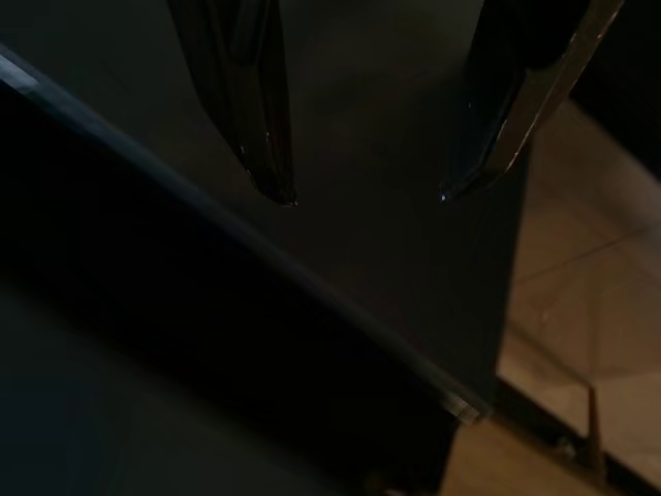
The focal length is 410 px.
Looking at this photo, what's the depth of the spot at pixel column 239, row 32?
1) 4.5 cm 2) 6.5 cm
2) 6.5 cm
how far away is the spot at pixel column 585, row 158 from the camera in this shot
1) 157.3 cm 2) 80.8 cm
2) 80.8 cm
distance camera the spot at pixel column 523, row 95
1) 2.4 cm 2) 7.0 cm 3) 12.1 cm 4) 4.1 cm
2) 7.0 cm
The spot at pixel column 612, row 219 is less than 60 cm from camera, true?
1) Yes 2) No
2) No
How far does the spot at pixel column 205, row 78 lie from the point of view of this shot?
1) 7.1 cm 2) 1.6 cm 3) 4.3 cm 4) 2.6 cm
1) 7.1 cm
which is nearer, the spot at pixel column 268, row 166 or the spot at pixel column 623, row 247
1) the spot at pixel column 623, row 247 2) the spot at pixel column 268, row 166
2) the spot at pixel column 268, row 166
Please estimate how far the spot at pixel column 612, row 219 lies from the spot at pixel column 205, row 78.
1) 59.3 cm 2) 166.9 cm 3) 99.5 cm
3) 99.5 cm
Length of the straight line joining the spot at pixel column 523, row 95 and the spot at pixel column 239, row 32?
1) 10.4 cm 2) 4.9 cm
2) 4.9 cm
